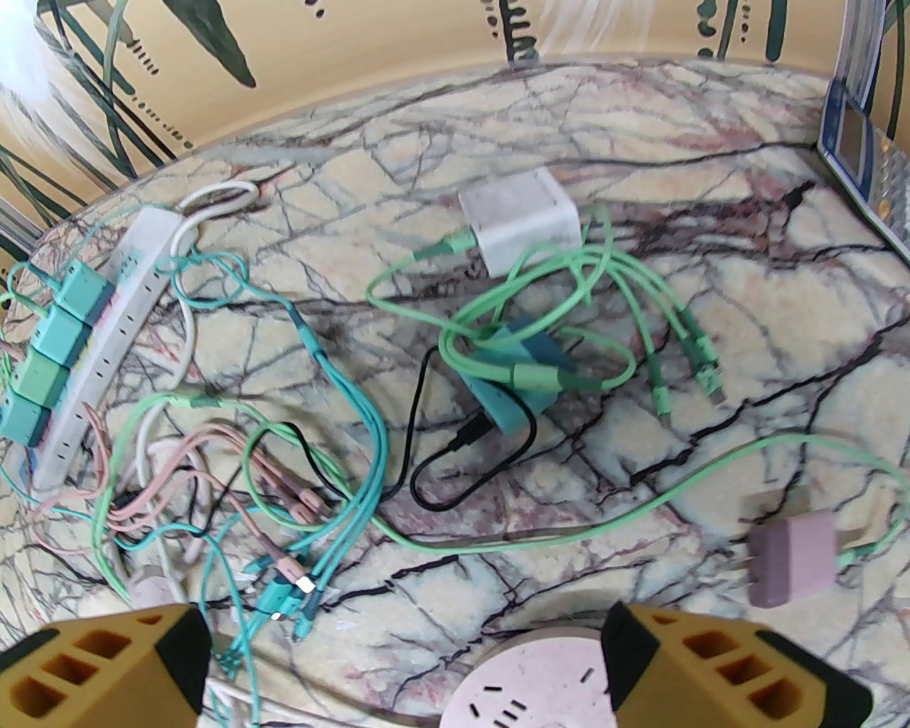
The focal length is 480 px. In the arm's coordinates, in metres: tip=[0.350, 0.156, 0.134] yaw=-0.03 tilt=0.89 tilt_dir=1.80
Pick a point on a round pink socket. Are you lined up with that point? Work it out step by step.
Round pink socket: at (525, 682)
Spot straight below the gripper: (501, 569)
Offset right in the picture ≈ 0.015 m
Offset up in the picture ≈ -0.051 m
Picture right, in the arm's axes = (cos(yaw), sin(yaw)) = (cos(-0.03), sin(-0.03)) = (1.000, -0.030)
Picture up, in the arm's axes = (-sin(yaw), cos(yaw)) = (0.030, 1.000)
Move = offset right × picture right + offset up × picture up = 0.015 × (1.000, -0.030) + (-0.051) × (0.030, 1.000) = (0.013, -0.051) m
New position = tip + move = (0.350, 0.156) + (0.013, -0.051) = (0.363, 0.105) m
Length of the move = √(0.013² + (-0.051)²) = 0.053 m
Lined up (within 0.02 m)? 0.053 ≥ 0.02, so no
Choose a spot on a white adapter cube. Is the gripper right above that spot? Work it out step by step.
White adapter cube: at (522, 220)
Spot straight below the gripper: (501, 569)
Offset right in the picture ≈ 0.028 m
Offset up in the picture ≈ 0.169 m
Picture right, in the arm's axes = (cos(yaw), sin(yaw)) = (cos(-0.03), sin(-0.03)) = (1.000, -0.030)
Picture up, in the arm's axes = (-sin(yaw), cos(yaw)) = (0.030, 1.000)
Move = offset right × picture right + offset up × picture up = 0.028 × (1.000, -0.030) + 0.169 × (0.030, 1.000) = (0.033, 0.168) m
New position = tip + move = (0.350, 0.156) + (0.033, 0.168) = (0.383, 0.324) m
Length of the move = √(0.033² + 0.168²) = 0.171 m
Lined up (within 0.02 m)? 0.171 ≥ 0.02, so no
